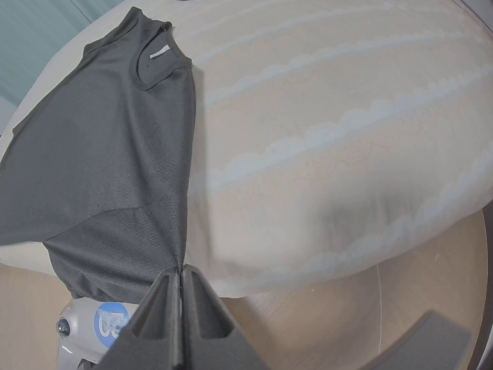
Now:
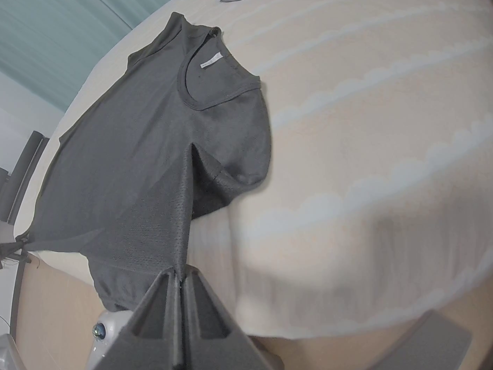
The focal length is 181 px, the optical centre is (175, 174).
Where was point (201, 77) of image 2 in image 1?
[149, 66]
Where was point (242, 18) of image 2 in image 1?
[193, 15]
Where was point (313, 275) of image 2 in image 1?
[240, 223]
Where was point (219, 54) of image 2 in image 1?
[167, 46]
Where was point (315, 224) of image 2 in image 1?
[238, 179]
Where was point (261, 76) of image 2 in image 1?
[198, 65]
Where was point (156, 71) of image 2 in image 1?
[109, 62]
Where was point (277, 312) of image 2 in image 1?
[212, 261]
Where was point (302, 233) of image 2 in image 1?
[227, 188]
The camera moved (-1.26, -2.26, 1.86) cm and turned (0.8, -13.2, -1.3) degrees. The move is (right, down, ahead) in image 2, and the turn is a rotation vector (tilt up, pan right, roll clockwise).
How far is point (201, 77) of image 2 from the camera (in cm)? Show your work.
Same point in image 1: (149, 66)
Lens distortion: too large to triangulate
Depth ≈ 21.2 cm
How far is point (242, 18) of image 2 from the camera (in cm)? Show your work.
Same point in image 1: (193, 15)
Lens distortion: too large to triangulate
Depth ≈ 22.8 cm
